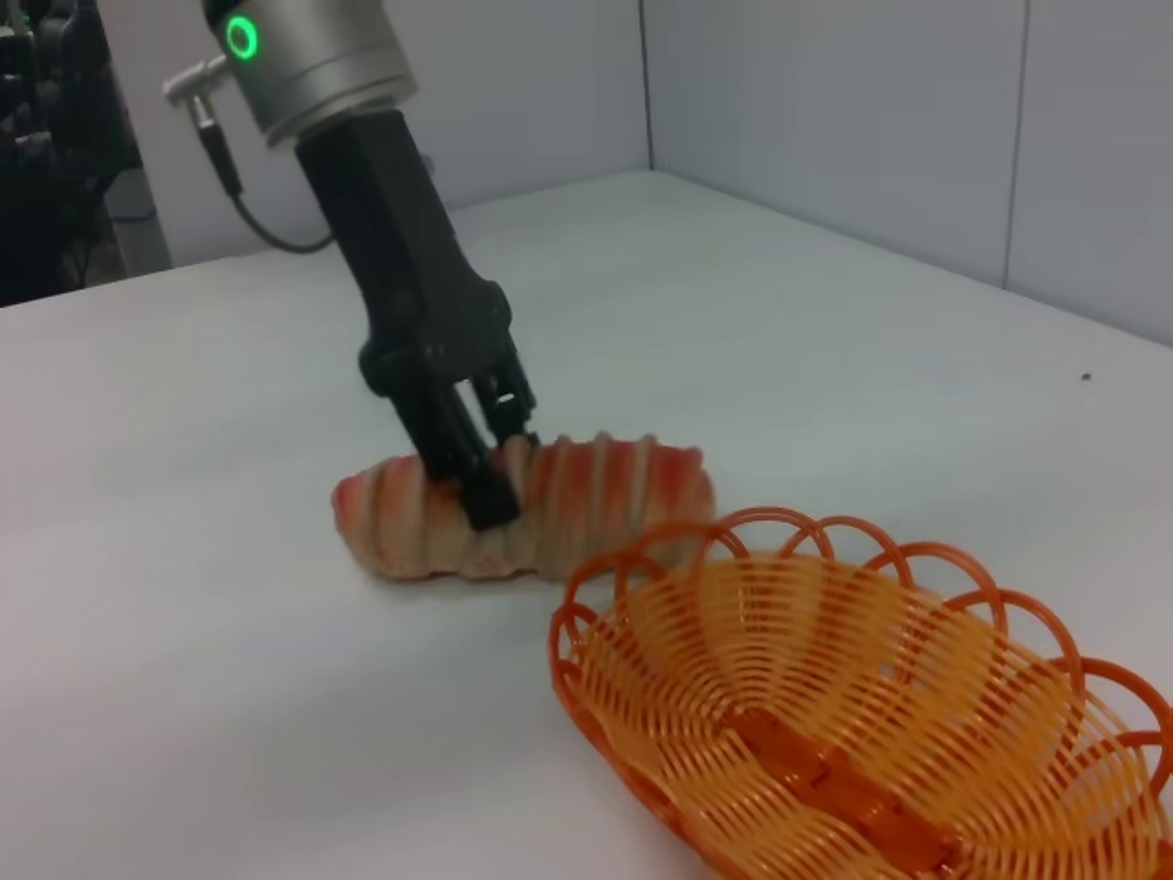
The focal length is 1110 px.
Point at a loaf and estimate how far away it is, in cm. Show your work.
Position in the image: (596, 484)
Endpoints: (336, 517), (714, 502)
Apparent size = √((714 - 336)² + (517 - 502)²) = 378 px
Actual size ≈ 14.3 cm
Distance = focal length × actual size / apparent size = 1110 × 14.3 / 378 = 42.0 cm
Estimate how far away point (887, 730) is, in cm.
31.8
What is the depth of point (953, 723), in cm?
31.3
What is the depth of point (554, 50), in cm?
93.4
